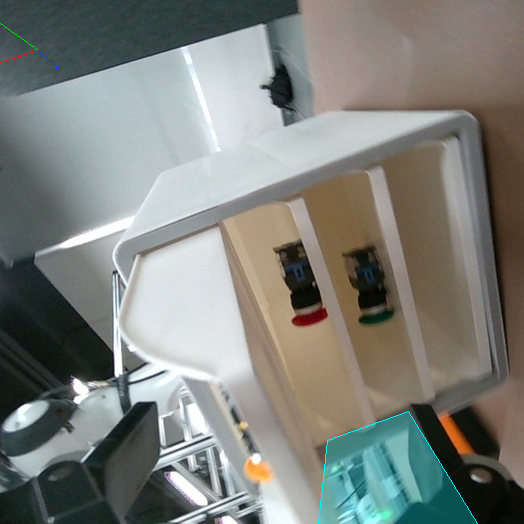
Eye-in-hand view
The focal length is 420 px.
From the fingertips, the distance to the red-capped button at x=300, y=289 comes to 23.7cm.
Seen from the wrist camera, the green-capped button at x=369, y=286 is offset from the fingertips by 7.0cm right.
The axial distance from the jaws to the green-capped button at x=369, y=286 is 26.8cm.
